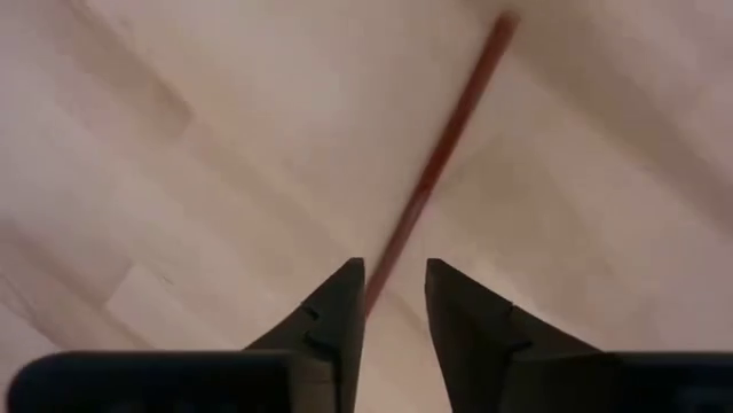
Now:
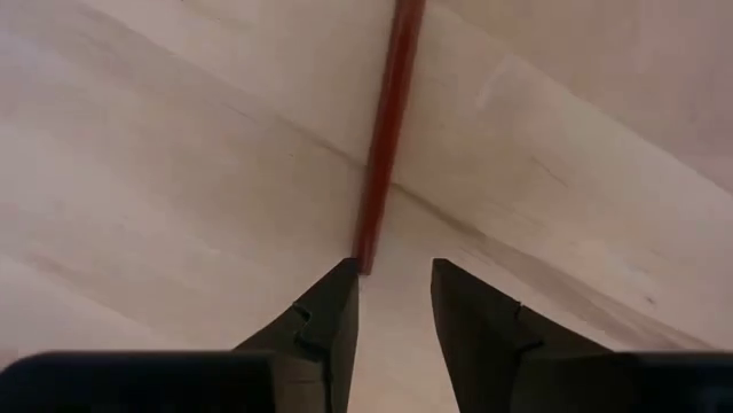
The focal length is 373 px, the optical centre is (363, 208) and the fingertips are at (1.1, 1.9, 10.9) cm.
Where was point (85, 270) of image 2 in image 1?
[189, 293]
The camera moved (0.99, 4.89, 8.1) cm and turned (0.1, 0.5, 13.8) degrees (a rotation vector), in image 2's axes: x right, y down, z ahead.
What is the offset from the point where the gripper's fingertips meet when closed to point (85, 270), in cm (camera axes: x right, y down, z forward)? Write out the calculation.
In image 1: (189, 293)
Lens distortion: small
Without the rotation = (189, 293) rotated by (-0.1, -0.5, -13.8) degrees = (210, 334)
Shift in x = 210 - 85 = 125 px
Pixels from centre = 210 - 363 = -153 px
Depth = (focal length * move right - pixels from centre * move ahead) / shift = (373 * 0.99 - (-153) * 8.1) / 125 = (369.27 - (-1239.3)) / 125 = 1608.57 / 125 = 12.9 cm
Right of the camera: about -9.8 cm
Down from the camera: about 2.2 cm
From the fingertips = (right, down, depth) - fingertips = (-9.8, 2.2, 12.9) - (1.1, 1.9, 10.9) = (-10.9, 0.3, 2.0) cm
Is that point where the fingertips would close? no
